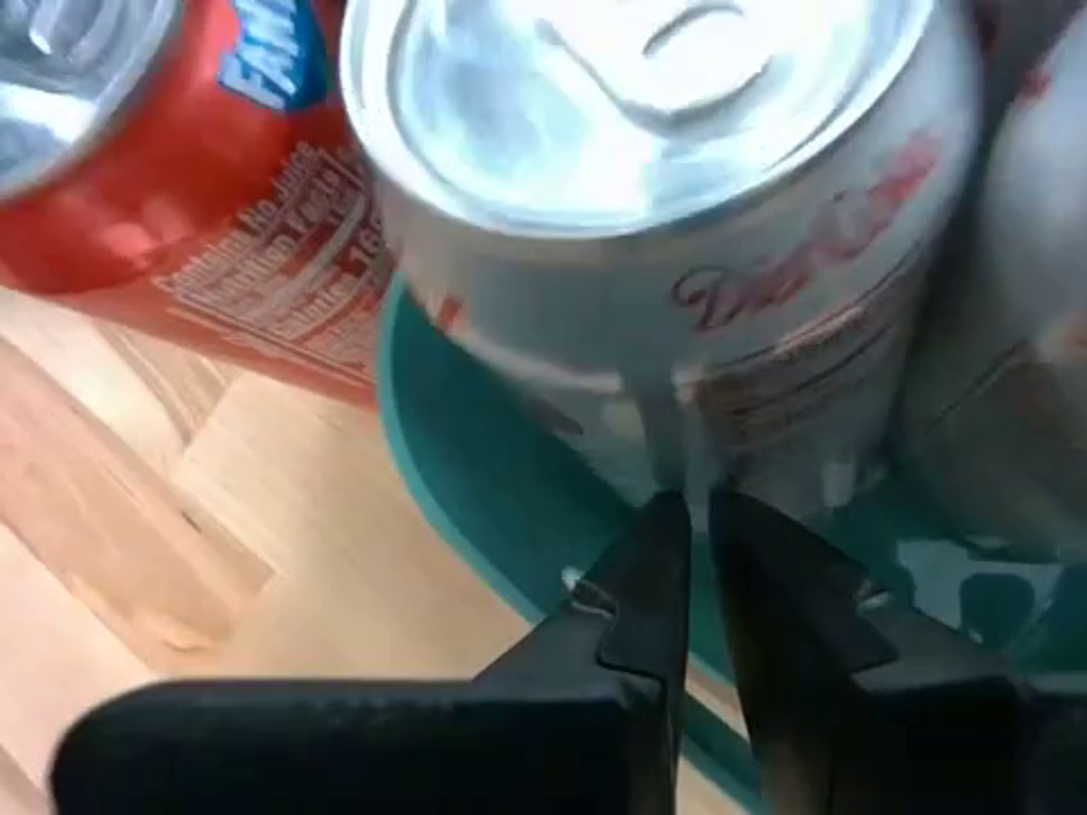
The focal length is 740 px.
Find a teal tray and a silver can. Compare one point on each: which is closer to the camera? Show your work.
Teal tray: pixel (524, 510), depth ≈ 12.0 cm
Silver can: pixel (675, 166), depth ≈ 5.8 cm
Depths: 5.8 < 12.0
Closer: silver can
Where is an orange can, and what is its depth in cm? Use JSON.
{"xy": [150, 184], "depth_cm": 9.3}
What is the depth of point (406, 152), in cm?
6.5
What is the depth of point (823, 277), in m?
0.063
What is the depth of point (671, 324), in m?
0.065
